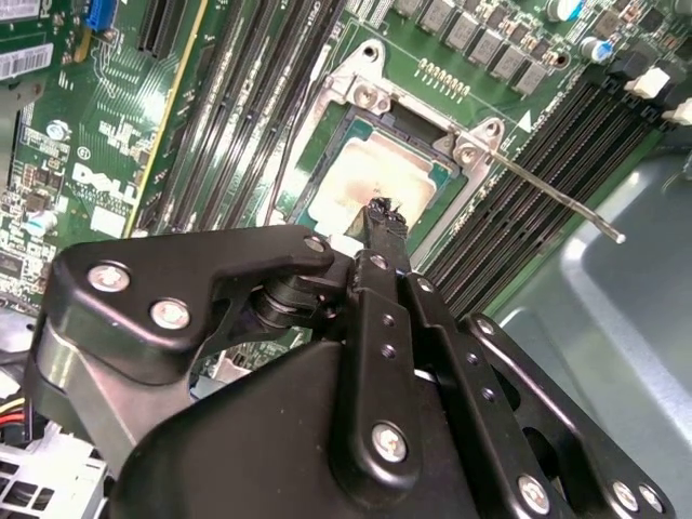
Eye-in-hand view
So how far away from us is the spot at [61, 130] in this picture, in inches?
6

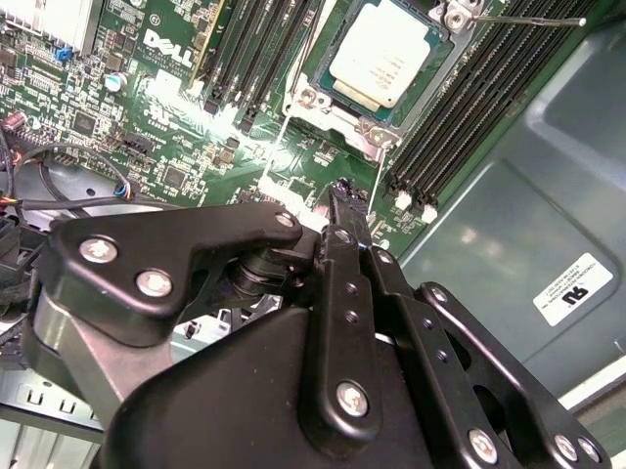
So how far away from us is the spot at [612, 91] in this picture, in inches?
7

